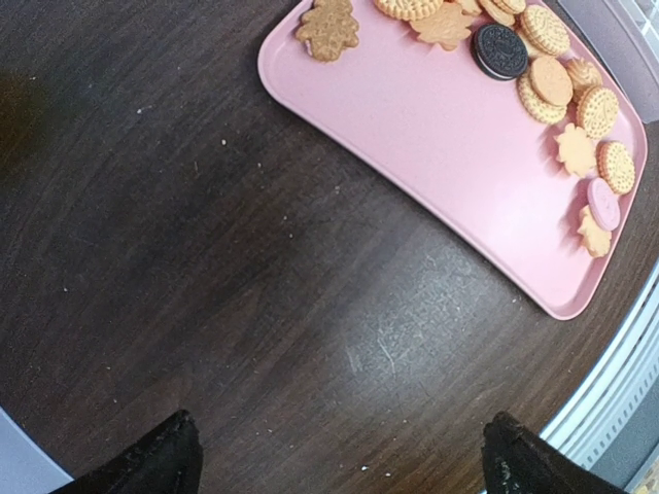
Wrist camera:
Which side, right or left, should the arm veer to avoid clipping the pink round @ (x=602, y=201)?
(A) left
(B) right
(A) left

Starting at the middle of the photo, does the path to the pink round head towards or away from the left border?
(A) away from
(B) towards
(A) away from

